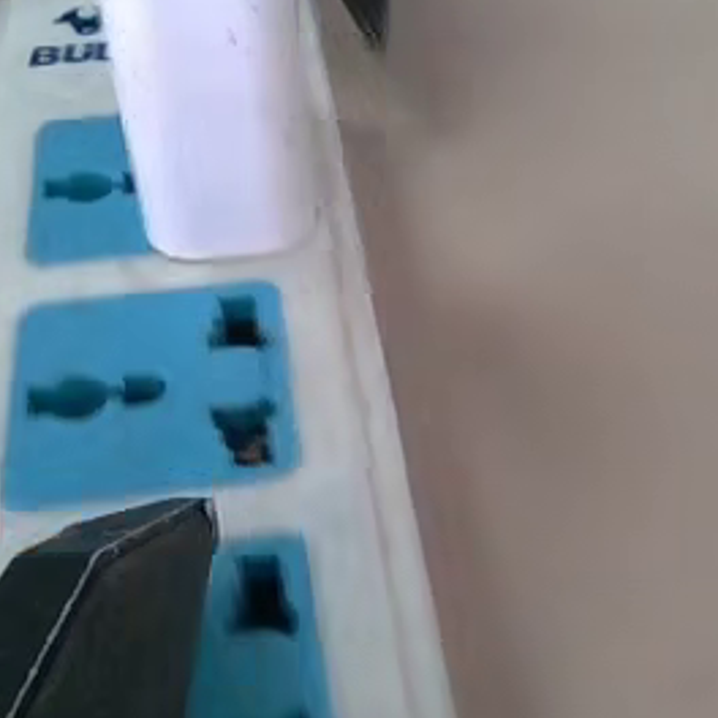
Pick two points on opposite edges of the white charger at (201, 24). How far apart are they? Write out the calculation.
Real size ≈ 2.2 cm
Endpoints: (103, 30), (296, 20)
Size in pixels = sqrt((296 - 103)^2 + (30 - 20)^2) = 193 px
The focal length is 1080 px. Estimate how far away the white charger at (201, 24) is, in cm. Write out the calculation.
Depth = focal length * real size / size in pixels = 1080 * 2.2 / 193 = 12.3 cm
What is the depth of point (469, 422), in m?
0.17
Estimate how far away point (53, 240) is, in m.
0.15
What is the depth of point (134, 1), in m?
0.12
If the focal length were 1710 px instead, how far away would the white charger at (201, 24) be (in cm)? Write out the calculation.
Depth = focal length * real size / size in pixels = 1710 * 2.2 / 193 = 19.5 cm
